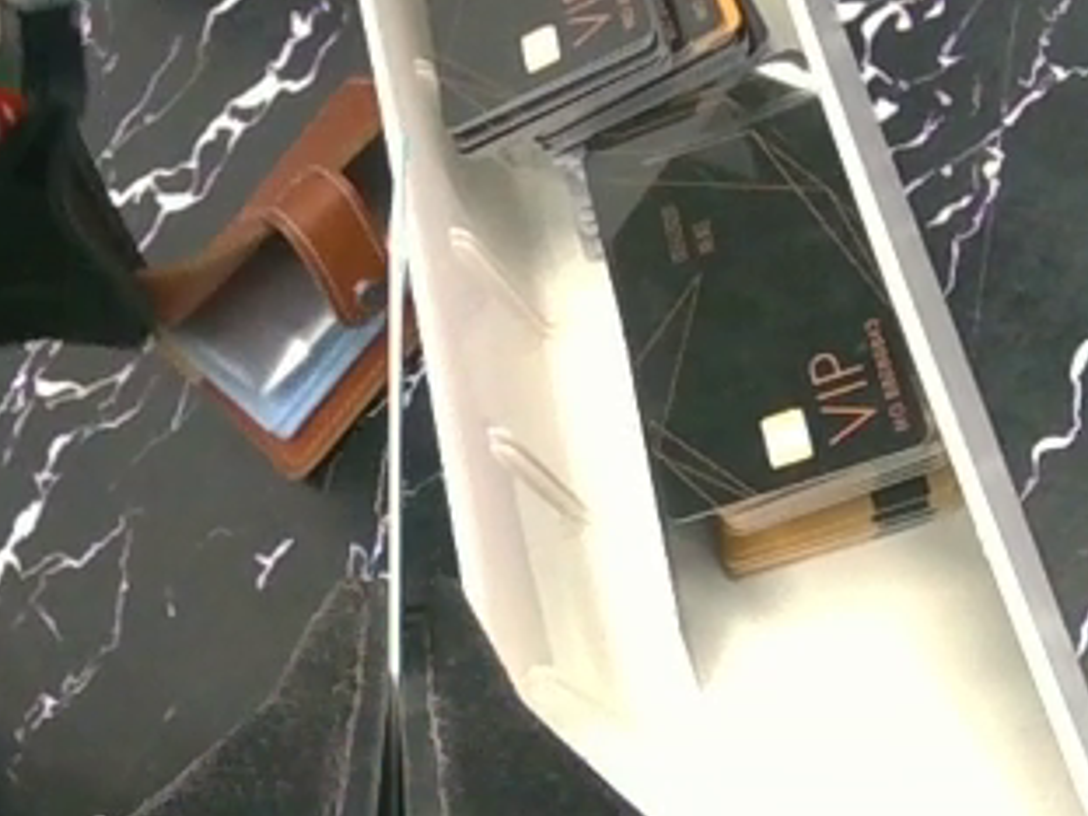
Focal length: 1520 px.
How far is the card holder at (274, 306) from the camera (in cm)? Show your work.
Actual size ~ 5.5 cm
Edge pixels: (249, 199), (391, 350)
Size in the image = sqrt((391 - 249)**2 + (350 - 199)**2) = 207 px
Depth = focal length * actual size / size in the image = 1520 * 5.5 / 207 = 40.4 cm
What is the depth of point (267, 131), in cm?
49.7
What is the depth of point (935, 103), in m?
0.378
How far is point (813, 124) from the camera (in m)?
0.324
